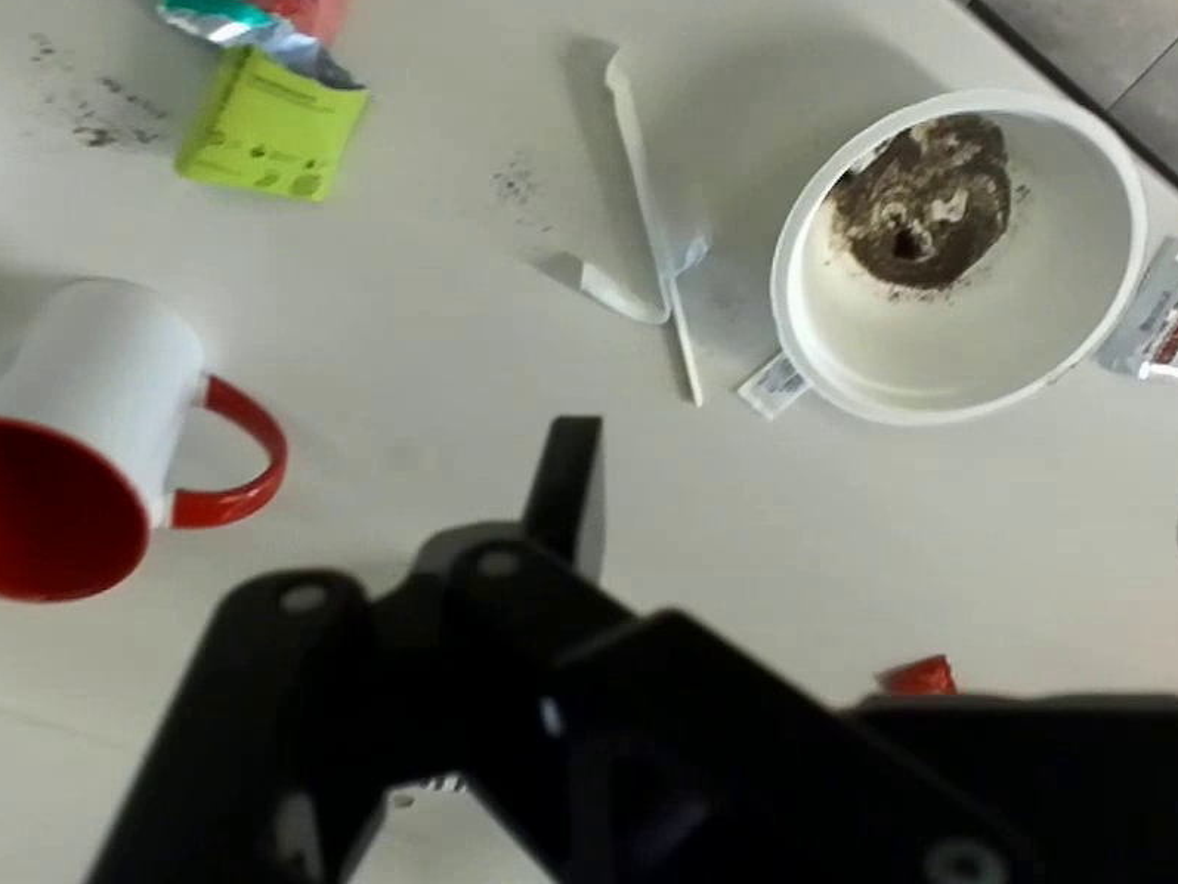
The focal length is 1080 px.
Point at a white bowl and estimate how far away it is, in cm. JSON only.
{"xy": [968, 368], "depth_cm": 48.9}
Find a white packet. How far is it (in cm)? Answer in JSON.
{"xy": [637, 153], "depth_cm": 44.7}
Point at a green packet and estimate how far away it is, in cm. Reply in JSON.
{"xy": [272, 126], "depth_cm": 40.5}
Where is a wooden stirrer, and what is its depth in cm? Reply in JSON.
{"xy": [685, 348], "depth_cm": 50.6}
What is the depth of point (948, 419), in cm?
47.8
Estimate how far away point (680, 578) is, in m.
0.595
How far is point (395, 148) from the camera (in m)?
0.443
